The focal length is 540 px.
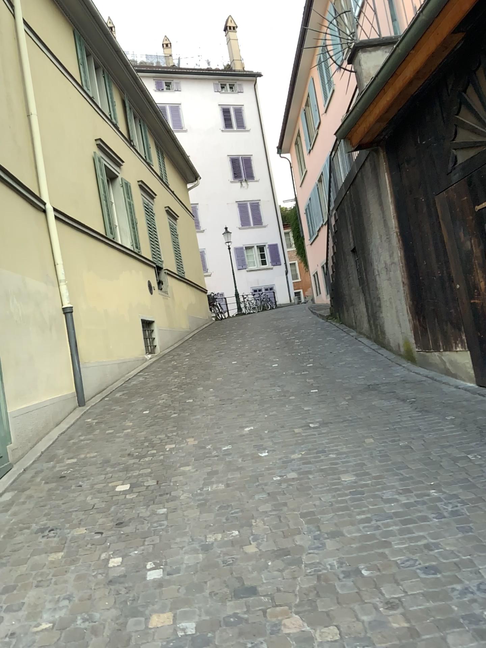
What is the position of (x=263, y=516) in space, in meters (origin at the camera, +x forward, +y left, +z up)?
(3.32, -0.12, -1.19)

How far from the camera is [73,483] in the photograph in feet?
14.8

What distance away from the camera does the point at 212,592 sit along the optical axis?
256cm

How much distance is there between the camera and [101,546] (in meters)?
3.19

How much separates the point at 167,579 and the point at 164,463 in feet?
6.53

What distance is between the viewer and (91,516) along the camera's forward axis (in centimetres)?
369

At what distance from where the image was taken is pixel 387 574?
2.52 metres

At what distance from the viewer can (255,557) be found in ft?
9.30

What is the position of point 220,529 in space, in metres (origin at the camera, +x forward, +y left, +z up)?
(3.22, 0.14, -1.23)

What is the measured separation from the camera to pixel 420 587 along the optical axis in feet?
7.86

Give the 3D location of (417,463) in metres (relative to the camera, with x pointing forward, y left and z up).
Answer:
(3.86, -1.24, -1.01)

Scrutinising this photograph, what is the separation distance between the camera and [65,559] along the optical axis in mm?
3084

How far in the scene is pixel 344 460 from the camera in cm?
411

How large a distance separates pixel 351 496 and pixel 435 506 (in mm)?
522
